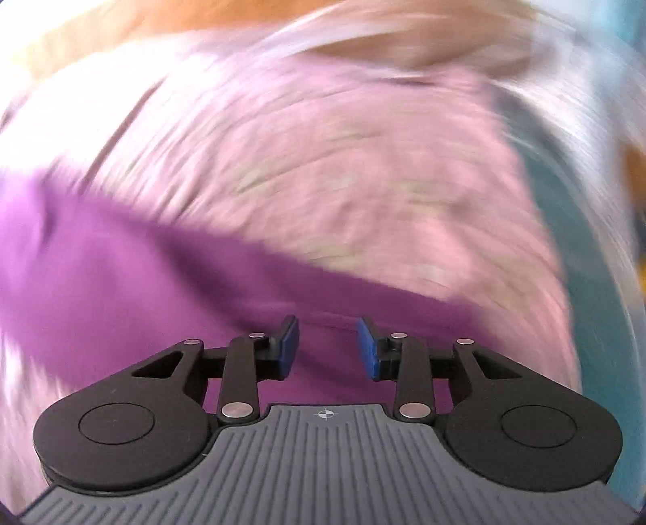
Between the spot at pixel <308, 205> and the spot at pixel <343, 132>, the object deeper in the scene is the spot at pixel <343, 132>.
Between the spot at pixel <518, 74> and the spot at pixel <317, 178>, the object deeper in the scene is the spot at pixel <518, 74>.
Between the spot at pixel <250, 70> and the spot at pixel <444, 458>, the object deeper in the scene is the spot at pixel <250, 70>.
